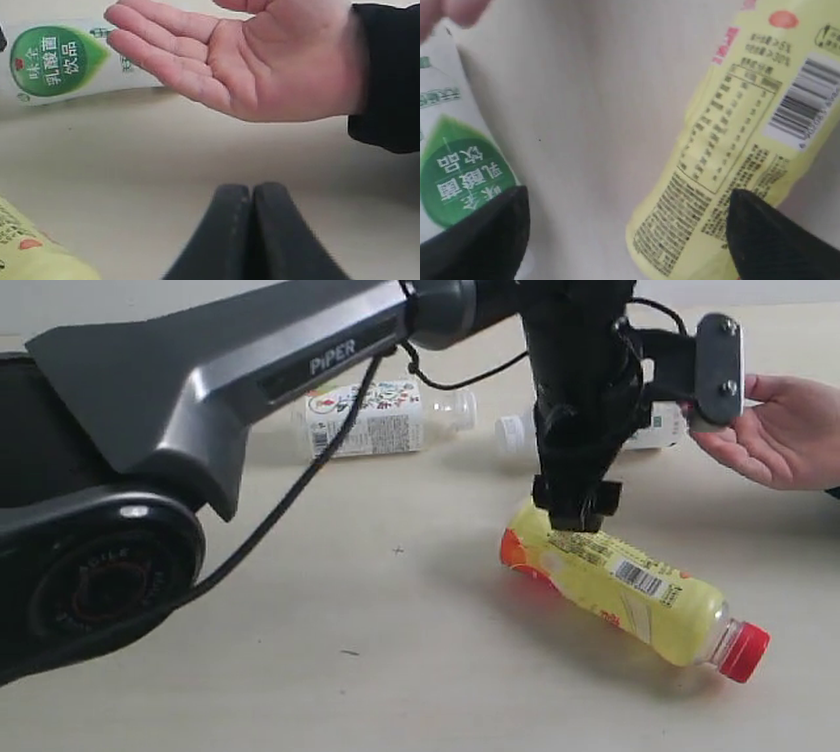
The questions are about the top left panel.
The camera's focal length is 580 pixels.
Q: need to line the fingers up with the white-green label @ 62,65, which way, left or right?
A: left
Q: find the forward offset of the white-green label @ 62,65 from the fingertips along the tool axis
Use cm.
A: 29.1
